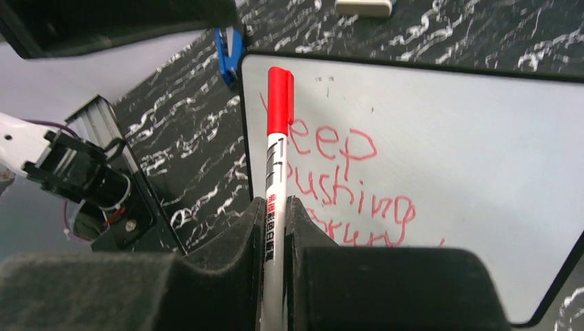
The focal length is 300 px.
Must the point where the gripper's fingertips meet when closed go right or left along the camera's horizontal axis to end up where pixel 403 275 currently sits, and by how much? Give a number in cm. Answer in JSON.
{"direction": "right", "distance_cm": 2.0}

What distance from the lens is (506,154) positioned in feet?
0.659

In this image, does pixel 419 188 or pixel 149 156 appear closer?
pixel 419 188

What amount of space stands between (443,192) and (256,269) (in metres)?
0.194

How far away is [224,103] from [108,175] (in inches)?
8.77

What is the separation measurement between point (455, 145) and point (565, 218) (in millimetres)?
83

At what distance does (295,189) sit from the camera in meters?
0.325

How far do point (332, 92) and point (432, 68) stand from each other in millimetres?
80

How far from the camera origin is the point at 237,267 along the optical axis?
6.6 cm

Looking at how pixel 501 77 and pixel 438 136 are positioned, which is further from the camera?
pixel 438 136

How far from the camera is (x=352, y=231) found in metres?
0.307

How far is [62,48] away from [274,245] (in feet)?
0.386

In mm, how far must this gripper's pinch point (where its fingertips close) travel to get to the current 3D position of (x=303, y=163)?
157

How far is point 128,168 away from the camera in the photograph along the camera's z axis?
0.538 meters

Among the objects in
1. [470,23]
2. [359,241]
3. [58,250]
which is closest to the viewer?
[359,241]

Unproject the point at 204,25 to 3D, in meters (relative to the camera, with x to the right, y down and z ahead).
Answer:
(-0.038, -0.062, 0.129)

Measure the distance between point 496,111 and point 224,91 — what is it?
46.5 centimetres

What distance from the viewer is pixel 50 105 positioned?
2.070 feet

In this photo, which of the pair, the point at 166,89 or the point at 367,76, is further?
the point at 166,89

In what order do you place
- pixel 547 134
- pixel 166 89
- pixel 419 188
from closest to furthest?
pixel 547 134 < pixel 419 188 < pixel 166 89

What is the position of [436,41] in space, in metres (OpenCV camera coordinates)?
(0.227, -0.200, 0.466)

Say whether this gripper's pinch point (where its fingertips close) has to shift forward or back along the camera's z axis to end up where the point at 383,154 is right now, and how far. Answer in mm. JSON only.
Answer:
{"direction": "forward", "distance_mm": 103}

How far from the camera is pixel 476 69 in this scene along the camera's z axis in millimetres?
192

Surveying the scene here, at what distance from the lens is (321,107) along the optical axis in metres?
0.264

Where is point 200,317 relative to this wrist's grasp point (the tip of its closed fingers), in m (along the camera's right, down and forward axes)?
(-0.008, 0.007, -0.099)

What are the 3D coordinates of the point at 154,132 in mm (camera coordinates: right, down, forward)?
(-263, -68, 567)

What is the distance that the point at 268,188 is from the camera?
0.141m
